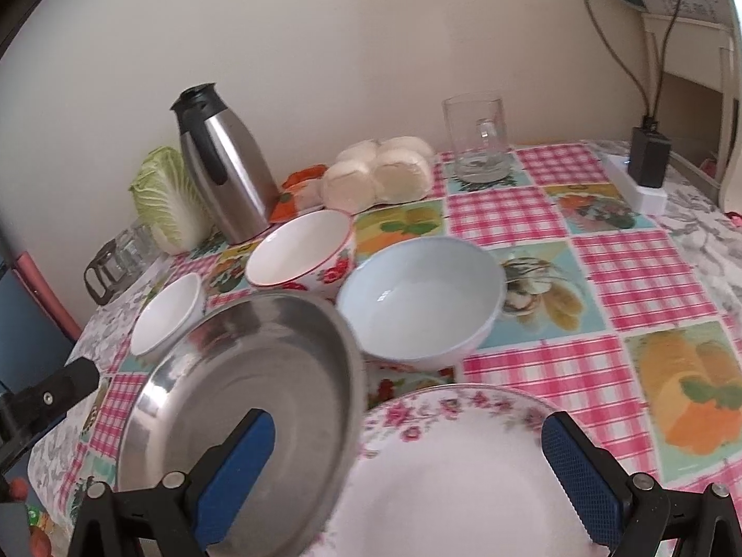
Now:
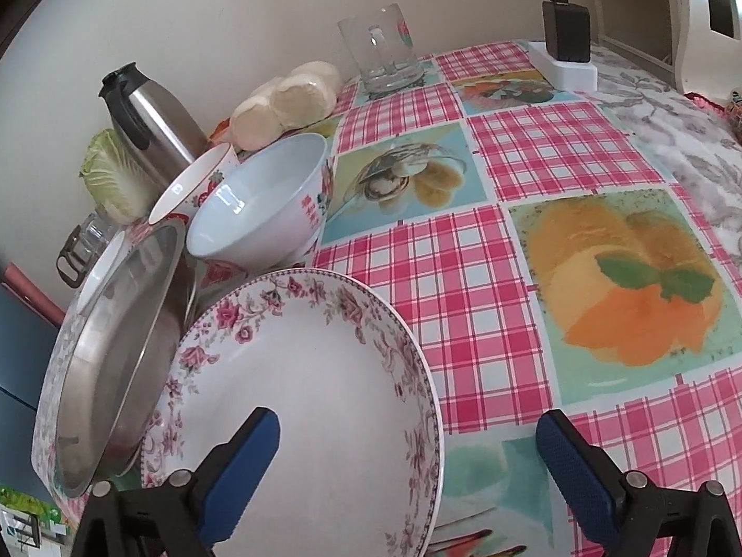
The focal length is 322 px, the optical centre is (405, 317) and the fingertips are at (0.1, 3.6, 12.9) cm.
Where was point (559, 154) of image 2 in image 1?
[650, 287]
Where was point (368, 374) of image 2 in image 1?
[546, 480]
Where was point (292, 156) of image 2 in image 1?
[442, 258]
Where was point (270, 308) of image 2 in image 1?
[445, 413]
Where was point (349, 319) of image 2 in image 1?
[531, 431]
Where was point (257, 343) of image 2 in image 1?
[424, 442]
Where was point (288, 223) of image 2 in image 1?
[473, 338]
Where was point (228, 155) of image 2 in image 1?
[352, 233]
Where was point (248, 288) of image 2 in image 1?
[428, 393]
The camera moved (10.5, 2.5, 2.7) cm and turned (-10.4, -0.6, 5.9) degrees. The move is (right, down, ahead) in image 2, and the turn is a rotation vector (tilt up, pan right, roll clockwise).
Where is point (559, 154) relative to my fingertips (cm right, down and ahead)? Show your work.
Match in image 1: (650, 287)
Lens distortion: too large to triangulate
Depth by eye ≈ 18.5 cm
Right of the camera ≈ 10.8 cm
Down from the camera ≈ -11.4 cm
Offset = (right, down, depth) - fingertips = (10.8, -11.4, 18.5) - (0.1, 3.6, 12.9) = (10.7, -15.0, 5.6) cm
Would closing now pinch that exact spot? no
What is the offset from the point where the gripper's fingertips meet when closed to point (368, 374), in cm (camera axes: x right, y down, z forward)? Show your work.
Match in image 1: (546, 480)
Lens distortion: too large to triangulate
Depth by eye ≈ 13.7 cm
Right of the camera = (x - centre x) * depth / focal length = (368 - 405) * 13.7 / 322 = -1.6 cm
Down from the camera = (y - centre y) * depth / focal length = (374 - 317) * 13.7 / 322 = 2.4 cm
Offset = (right, down, depth) - fingertips = (-1.6, 2.4, 13.7) - (0.1, 3.6, 12.9) = (-1.7, -1.2, 0.8) cm
Would closing now pinch that exact spot? maybe
